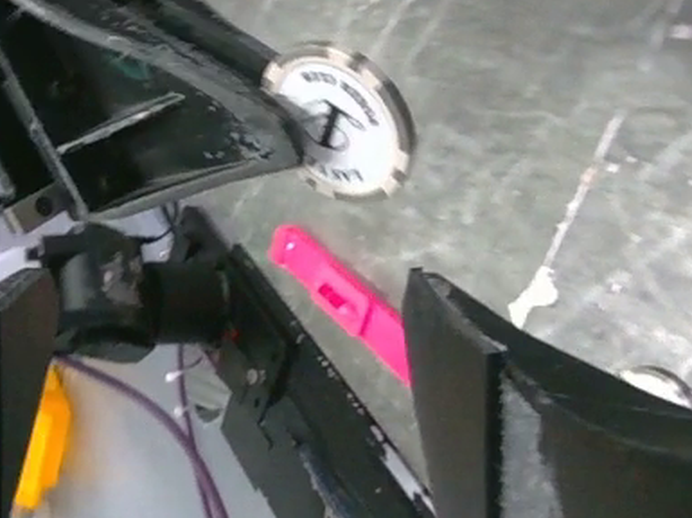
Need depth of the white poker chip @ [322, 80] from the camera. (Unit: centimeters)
17.0 centimeters, roughly.

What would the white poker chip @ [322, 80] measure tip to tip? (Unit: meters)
I'd put the white poker chip @ [322, 80] at 0.037 meters.

